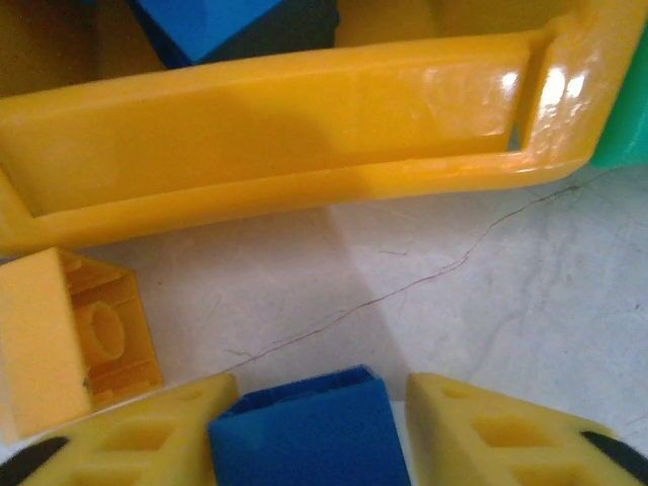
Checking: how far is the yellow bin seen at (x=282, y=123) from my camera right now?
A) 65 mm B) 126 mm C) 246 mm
A) 65 mm
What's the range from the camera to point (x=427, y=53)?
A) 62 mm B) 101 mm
A) 62 mm
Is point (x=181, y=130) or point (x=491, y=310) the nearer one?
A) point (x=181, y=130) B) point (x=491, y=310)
A) point (x=181, y=130)
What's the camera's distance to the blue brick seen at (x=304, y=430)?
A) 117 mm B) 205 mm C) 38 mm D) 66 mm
D) 66 mm
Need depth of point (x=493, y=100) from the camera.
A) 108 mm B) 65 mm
B) 65 mm
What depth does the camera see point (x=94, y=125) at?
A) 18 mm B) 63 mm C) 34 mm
B) 63 mm
